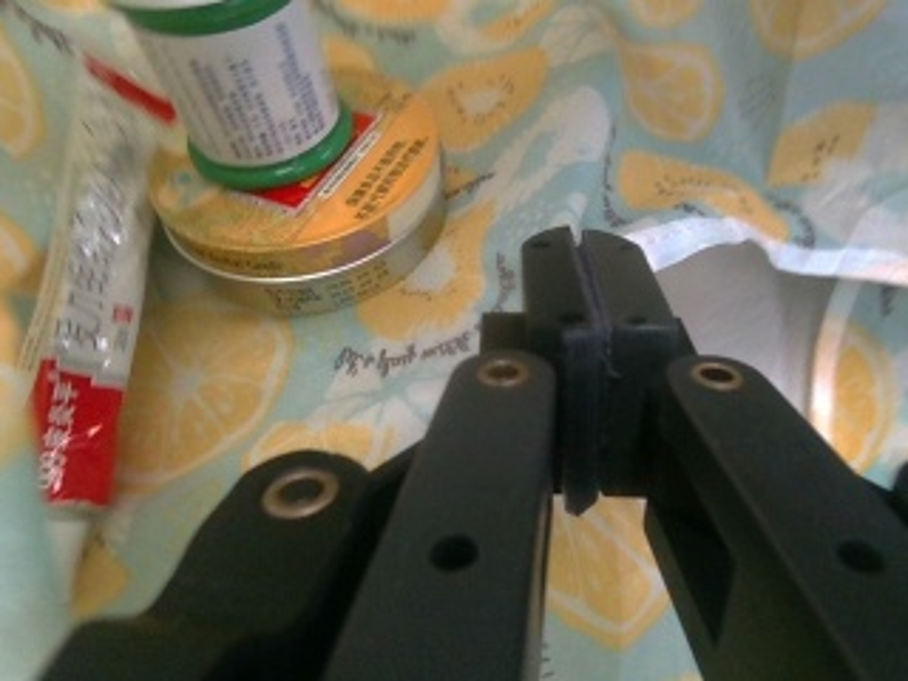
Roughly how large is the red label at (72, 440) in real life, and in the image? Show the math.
True size ≈ 2.8 cm
Opposite edges: (65, 499), (80, 375)
Size in the image = √((80 - 65)² + (499 - 375)²) = 125 px
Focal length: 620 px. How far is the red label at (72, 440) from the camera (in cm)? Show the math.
Depth = focal length · true size / size in the image = 620 · 2.8 / 125 = 13.9 cm
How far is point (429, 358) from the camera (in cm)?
17.6
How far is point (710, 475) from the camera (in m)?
0.068
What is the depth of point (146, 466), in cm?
14.8
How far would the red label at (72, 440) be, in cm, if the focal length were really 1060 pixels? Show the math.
Depth = focal length · true size / size in the image = 1060 · 2.8 / 125 = 23.7 cm
